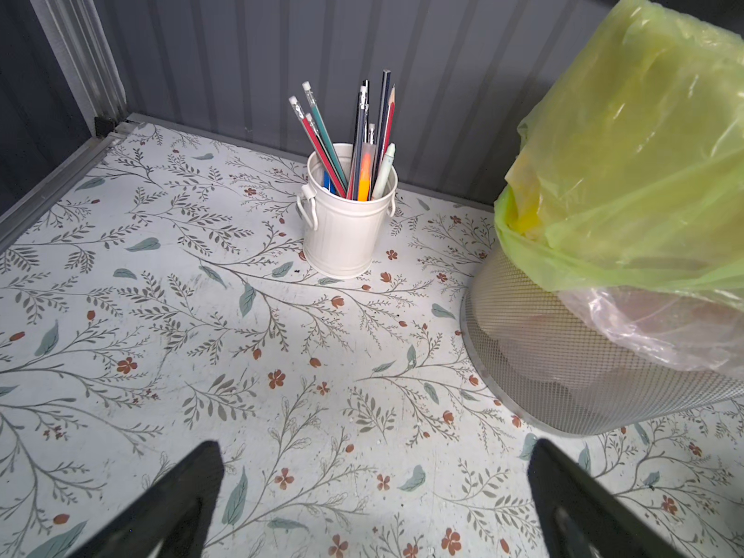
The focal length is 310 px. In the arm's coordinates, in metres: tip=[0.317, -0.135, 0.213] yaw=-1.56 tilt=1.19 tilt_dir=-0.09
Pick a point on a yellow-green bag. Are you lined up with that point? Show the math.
Yellow-green bag: pixel (660, 192)
Where the gripper would land, going straight down: (314, 521)
Error right in the picture ≈ 0.128 m
Error up in the picture ≈ 0.101 m
Picture right, in the arm's axes = (cos(yaw), sin(yaw)) = (cos(-1.56), sin(-1.56)) = (0.011, -1.000)
Picture up, in the arm's axes = (-sin(yaw), cos(yaw)) = (1.000, 0.011)
Move = error right * picture right + error up * picture up = 0.128 * (0.011, -1.000) + 0.101 * (1.000, 0.011) = (0.102, -0.127) m
Goal = tip + move = (0.317, -0.135) + (0.102, -0.127) = (0.419, -0.262) m
Length of the move = sqrt(0.102^2 + (-0.127)^2) = 0.163 m
Lined up (within 0.02 m)? 0.163 >= 0.02, so no
